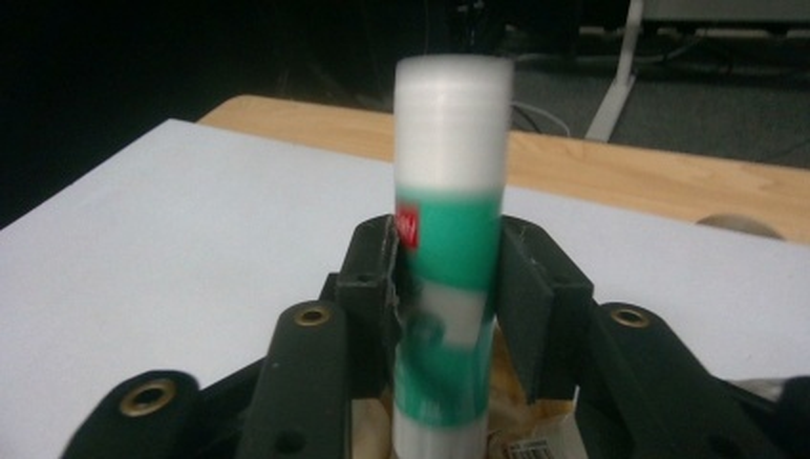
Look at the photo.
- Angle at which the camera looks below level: 42°
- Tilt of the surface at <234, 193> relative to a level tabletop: 2°
